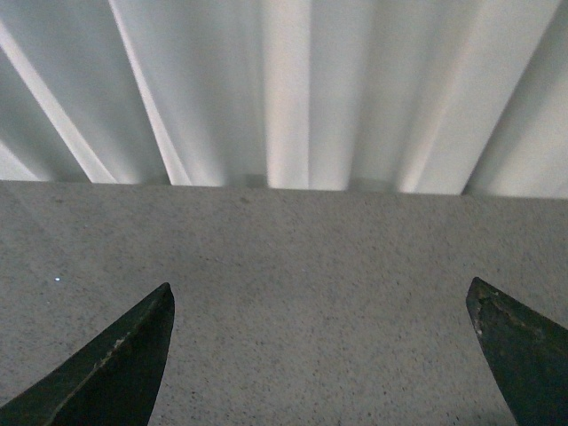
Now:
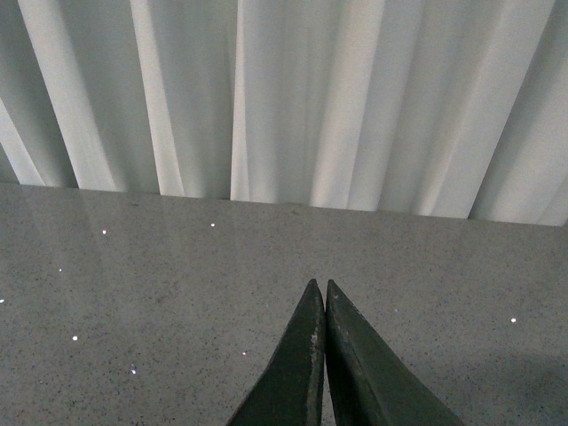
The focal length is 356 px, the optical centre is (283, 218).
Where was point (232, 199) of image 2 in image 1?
[173, 184]
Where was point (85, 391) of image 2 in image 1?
out of view
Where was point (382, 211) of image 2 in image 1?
[352, 189]
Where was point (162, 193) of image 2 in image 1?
[93, 182]
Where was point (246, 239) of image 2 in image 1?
[179, 245]
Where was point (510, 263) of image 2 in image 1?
[501, 267]
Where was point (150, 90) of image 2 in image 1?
[18, 70]
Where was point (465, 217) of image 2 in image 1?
[458, 193]
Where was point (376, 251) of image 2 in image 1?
[334, 257]
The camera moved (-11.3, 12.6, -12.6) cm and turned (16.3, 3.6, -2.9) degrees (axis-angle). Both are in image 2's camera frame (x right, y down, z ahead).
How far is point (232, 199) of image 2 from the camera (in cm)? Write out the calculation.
In image 1: (173, 184)
Lens distortion: small
With the camera's turn undone = (173, 184) rotated by (-16.3, -3.6, 2.9) degrees = (146, 280)
Disparity in x = 146 - 232 = -86 px
Pixels from centre = 146 - 283 = -137 px
Depth = (focal length · move right - pixels from centre · move ahead) / disparity = (356 · (-11.3) - (-137) · (-12.6)) / (-86) = (-4022.8 - 1726.2) / (-86) = -5749 / (-86) = 66.8 cm
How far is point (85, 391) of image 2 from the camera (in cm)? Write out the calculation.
In image 1: out of view, so can't triangulate
Depth ≈ 34.1 cm
